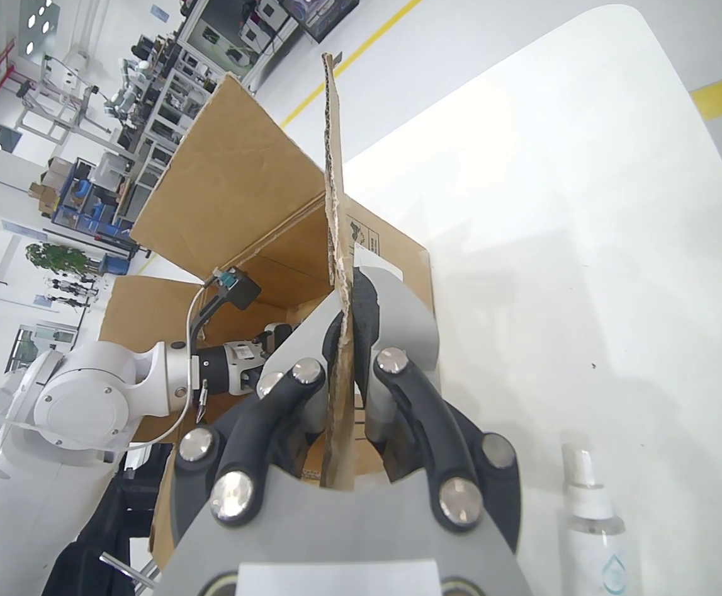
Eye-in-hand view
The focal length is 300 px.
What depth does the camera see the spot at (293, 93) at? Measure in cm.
~251.8 cm
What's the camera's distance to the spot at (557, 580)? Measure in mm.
~216 mm
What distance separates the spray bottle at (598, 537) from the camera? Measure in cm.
~20.5 cm
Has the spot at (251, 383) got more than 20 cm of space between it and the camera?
Yep
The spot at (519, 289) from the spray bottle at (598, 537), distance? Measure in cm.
~20.3 cm
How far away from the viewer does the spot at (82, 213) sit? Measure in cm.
~450.6 cm
